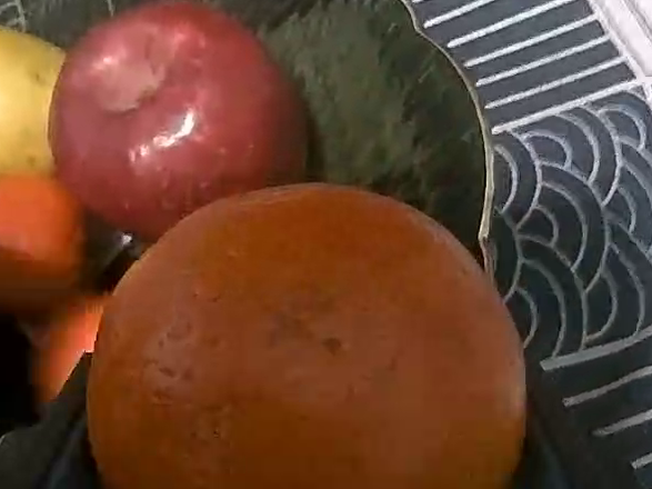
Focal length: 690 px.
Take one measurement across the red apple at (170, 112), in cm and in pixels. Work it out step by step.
Actual span ~ 6.8 cm
Endpoints: (53, 161), (281, 67)
Span in the image = sqrt((281 - 53)**2 + (161 - 67)**2) = 247 px
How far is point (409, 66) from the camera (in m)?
0.179
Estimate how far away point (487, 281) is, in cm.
9.9
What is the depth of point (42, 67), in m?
0.204
